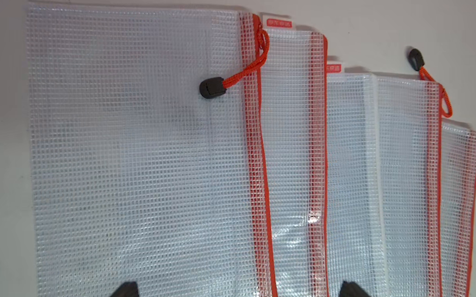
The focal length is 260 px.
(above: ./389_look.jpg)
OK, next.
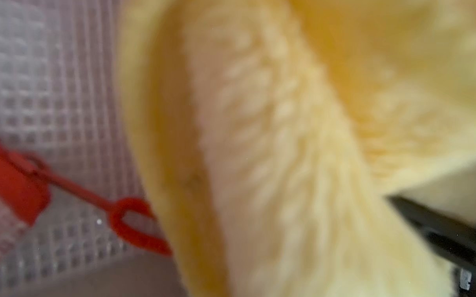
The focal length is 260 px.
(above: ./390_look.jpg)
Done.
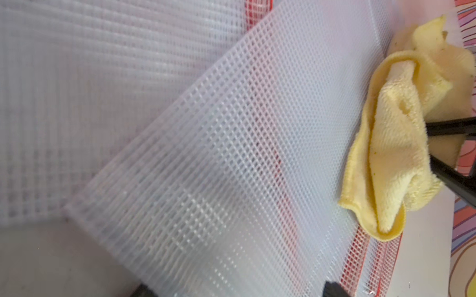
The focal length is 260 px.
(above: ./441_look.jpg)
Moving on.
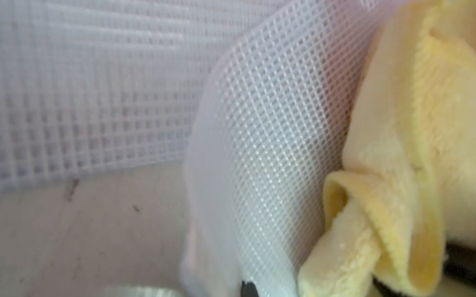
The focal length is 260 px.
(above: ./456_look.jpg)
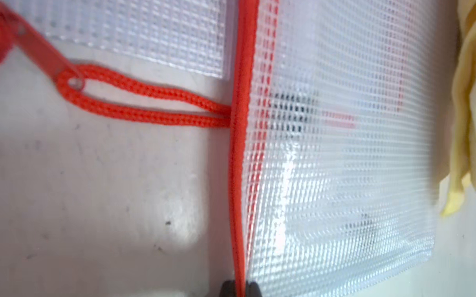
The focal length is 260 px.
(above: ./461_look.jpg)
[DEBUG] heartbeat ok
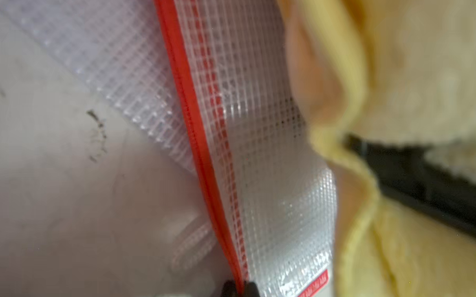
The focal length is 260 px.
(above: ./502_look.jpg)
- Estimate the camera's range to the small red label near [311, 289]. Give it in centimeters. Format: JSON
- {"answer_cm": 12.5}
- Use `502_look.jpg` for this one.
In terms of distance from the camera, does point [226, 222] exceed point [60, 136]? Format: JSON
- {"answer": true}
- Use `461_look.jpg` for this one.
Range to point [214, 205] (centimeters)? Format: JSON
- {"answer_cm": 9.1}
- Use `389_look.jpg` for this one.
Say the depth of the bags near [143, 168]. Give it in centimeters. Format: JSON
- {"answer_cm": 20.4}
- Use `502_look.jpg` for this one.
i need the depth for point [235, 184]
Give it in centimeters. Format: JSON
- {"answer_cm": 9.6}
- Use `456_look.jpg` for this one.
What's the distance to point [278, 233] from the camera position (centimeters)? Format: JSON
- {"answer_cm": 10.3}
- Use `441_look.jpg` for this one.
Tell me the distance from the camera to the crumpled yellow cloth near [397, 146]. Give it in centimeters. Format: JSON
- {"answer_cm": 19.4}
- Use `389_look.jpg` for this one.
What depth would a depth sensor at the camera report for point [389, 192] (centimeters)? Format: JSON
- {"answer_cm": 26.0}
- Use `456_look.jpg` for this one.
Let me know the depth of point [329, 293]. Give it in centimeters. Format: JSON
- {"answer_cm": 9.7}
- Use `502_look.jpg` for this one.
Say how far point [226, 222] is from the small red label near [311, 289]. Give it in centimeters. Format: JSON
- {"answer_cm": 6.3}
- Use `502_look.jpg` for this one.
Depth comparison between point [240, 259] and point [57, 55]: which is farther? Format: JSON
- {"answer": "point [240, 259]"}
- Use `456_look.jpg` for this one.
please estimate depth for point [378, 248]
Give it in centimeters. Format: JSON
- {"answer_cm": 9.0}
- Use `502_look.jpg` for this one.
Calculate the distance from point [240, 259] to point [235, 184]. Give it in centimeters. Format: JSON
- {"answer_cm": 2.7}
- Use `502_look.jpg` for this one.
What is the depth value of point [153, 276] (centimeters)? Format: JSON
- {"answer_cm": 8.2}
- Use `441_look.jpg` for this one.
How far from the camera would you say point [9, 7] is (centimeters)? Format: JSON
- {"answer_cm": 6.5}
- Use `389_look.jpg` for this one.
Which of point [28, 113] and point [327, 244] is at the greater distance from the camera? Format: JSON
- {"answer": "point [327, 244]"}
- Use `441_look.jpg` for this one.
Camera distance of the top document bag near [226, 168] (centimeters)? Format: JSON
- {"answer_cm": 11.8}
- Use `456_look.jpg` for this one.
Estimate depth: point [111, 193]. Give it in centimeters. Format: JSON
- {"answer_cm": 6.6}
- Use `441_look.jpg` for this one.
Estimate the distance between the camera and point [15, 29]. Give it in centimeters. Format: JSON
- {"answer_cm": 6.6}
